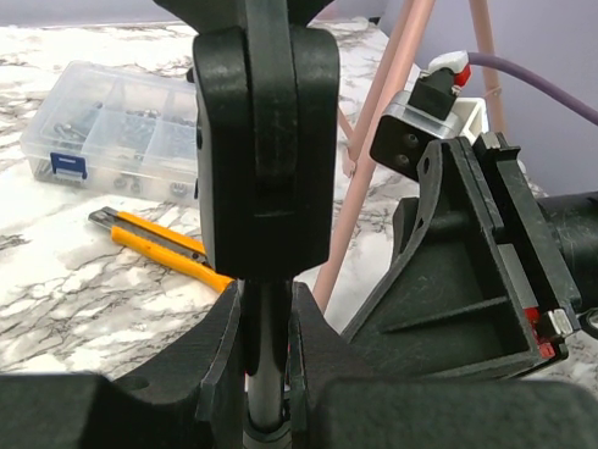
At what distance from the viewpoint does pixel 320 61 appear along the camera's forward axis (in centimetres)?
7.6

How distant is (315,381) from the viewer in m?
0.07

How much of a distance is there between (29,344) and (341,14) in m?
0.69

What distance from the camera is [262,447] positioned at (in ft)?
0.38

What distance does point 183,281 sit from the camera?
38.2cm

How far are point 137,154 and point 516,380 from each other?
409 millimetres

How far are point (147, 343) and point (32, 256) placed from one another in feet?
0.38

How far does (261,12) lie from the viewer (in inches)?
2.96

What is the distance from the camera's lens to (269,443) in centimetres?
11.7

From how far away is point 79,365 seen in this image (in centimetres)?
31.8

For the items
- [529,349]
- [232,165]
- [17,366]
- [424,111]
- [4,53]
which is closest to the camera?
[232,165]

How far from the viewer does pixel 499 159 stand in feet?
0.67

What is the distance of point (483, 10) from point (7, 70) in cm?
47.3

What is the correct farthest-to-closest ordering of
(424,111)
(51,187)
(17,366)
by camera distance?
(51,187) > (17,366) > (424,111)

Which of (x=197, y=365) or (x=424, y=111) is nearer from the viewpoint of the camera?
(x=197, y=365)

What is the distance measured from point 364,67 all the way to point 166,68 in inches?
11.00

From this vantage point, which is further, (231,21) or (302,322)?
(302,322)

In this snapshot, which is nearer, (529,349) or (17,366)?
(529,349)

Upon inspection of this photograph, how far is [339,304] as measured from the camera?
402mm

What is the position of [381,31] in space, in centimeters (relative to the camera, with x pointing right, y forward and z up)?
(13.4, 78.4, 31.5)

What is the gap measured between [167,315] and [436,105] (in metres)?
0.24

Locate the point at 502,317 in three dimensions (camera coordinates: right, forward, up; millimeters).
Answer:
(76, 179, -35)

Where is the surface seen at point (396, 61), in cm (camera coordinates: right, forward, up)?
(6.3, 31.2, 10.6)
